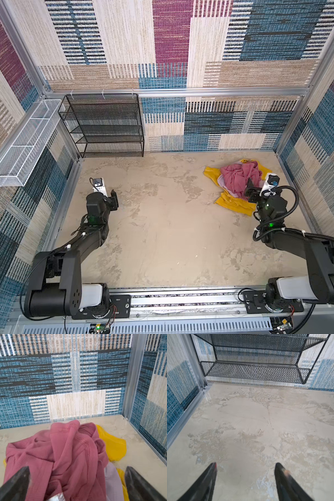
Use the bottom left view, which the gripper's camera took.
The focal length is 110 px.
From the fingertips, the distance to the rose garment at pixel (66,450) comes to 3 in.
